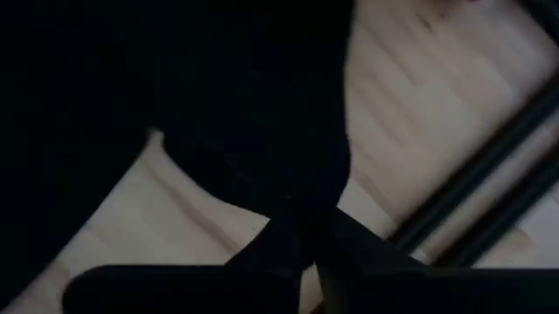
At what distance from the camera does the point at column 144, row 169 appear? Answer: 29 centimetres
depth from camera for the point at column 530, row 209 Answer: 29 centimetres
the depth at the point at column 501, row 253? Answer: 29 centimetres
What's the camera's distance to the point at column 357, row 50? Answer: 29 centimetres
